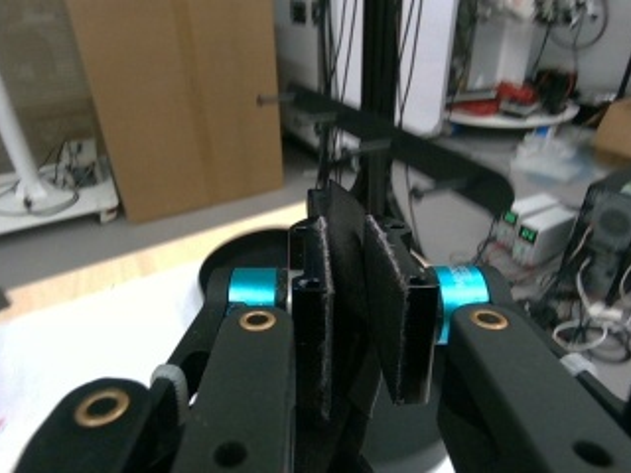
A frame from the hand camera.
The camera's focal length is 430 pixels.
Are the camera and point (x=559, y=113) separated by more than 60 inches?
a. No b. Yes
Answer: b
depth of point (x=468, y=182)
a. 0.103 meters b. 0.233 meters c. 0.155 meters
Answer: b
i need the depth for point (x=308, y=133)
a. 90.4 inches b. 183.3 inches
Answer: a
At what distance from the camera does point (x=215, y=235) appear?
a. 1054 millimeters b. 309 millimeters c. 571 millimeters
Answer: c
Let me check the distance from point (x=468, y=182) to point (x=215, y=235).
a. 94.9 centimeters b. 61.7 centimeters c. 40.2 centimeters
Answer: c
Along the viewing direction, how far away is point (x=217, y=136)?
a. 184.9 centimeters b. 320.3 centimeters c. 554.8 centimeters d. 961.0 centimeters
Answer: a
